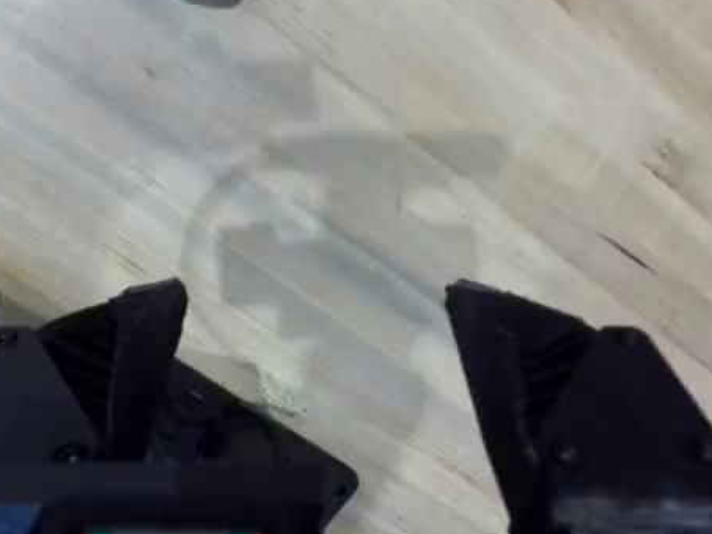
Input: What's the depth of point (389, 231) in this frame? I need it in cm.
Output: 44.0 centimetres
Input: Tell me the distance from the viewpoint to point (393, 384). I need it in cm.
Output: 47.2 centimetres
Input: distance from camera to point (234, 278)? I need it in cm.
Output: 43.3 centimetres
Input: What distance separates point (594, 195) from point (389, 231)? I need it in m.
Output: 0.161 metres
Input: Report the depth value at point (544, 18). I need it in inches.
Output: 16.4 inches
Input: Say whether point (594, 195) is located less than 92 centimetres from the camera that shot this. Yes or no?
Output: yes
